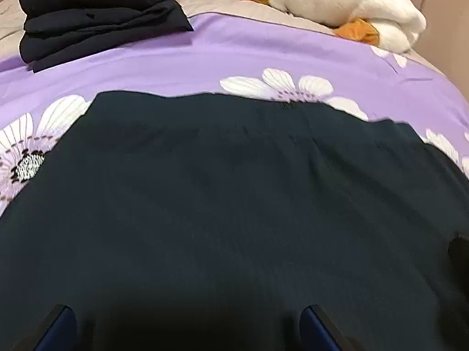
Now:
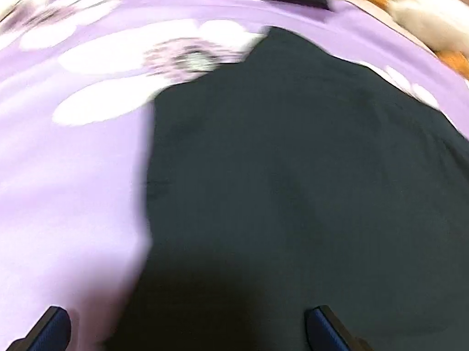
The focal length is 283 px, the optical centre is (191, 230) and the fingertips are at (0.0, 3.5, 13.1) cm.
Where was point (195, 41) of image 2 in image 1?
[30, 140]
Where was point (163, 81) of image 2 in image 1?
out of view
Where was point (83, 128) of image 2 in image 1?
out of view
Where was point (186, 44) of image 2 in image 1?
[23, 147]
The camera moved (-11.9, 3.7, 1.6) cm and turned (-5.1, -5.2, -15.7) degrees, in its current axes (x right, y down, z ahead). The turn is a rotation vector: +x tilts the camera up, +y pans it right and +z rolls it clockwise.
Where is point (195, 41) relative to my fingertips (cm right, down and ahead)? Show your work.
Same point in image 1: (30, 140)
Lens distortion: too large to triangulate
Depth by eye ≈ 25.3 cm
Right of the camera ≈ 0.3 cm
Down from the camera ≈ -20.3 cm
Offset = (right, down, depth) - fingertips = (0.3, -20.3, 25.3) - (0.0, 3.5, 13.1) = (0.3, -23.8, 12.2) cm
Between the fingers? no
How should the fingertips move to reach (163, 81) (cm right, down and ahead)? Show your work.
Same point in image 1: out of view, so can't triangulate
Depth by eye ≈ 21.3 cm
Right of the camera ≈ -2.3 cm
Down from the camera ≈ -12.6 cm
Offset = (right, down, depth) - fingertips = (-2.3, -12.6, 21.3) - (0.0, 3.5, 13.1) = (-2.3, -16.1, 8.2) cm
Between the fingers? no
